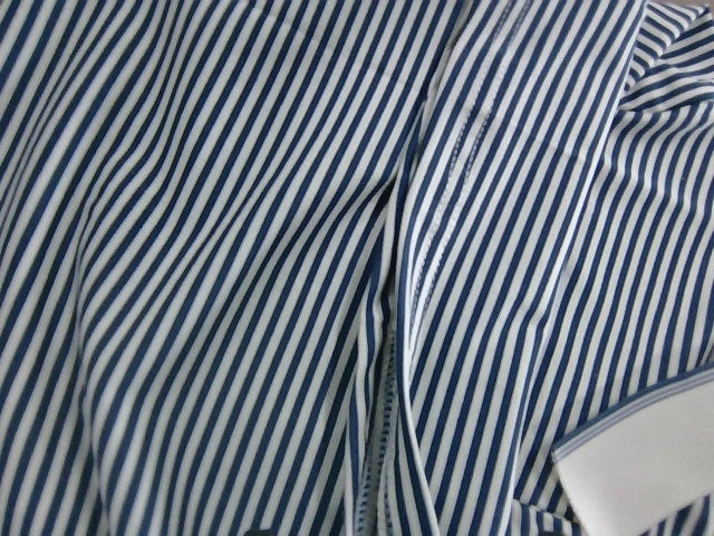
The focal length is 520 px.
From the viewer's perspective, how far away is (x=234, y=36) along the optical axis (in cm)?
19.8

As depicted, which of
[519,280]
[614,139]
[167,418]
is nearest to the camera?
[167,418]

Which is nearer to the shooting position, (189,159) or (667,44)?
(189,159)

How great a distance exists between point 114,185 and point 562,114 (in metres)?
0.171

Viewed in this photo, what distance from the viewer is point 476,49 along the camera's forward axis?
20.1cm

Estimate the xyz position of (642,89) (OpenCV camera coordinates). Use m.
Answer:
(0.120, -0.075, 0.218)

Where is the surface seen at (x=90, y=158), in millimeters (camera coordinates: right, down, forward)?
(-95, -39, 184)

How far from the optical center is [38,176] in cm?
17.8

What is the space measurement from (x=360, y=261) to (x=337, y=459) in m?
0.068

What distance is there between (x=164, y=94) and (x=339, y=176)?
0.072 m

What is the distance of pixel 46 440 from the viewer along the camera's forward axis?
16.3 cm

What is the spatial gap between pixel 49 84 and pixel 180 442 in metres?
0.136

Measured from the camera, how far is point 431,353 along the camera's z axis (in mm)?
183

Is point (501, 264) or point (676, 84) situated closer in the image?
point (501, 264)

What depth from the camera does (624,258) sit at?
0.203 metres

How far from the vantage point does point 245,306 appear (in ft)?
0.585

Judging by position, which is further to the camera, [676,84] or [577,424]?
[676,84]

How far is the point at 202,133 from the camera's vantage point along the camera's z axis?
0.187 metres

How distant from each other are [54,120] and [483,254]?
162 mm

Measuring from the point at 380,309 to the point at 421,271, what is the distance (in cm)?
2.0

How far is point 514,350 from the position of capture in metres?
0.186

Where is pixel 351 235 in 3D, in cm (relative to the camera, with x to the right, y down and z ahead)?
(-0.2, -1.1, 18.8)

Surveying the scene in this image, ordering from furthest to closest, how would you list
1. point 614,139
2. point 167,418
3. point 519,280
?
point 614,139, point 519,280, point 167,418
